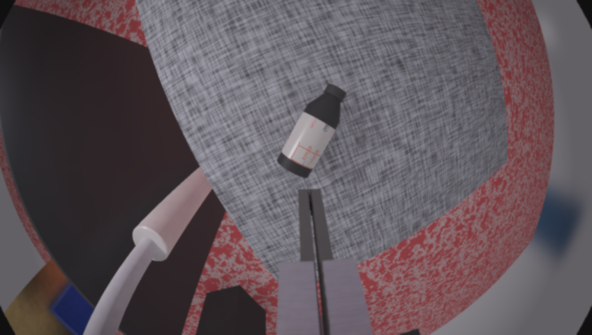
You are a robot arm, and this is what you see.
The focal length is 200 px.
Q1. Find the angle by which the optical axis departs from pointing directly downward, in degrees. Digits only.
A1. 18

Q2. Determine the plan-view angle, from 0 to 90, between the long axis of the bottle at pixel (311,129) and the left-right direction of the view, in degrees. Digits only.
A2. 61

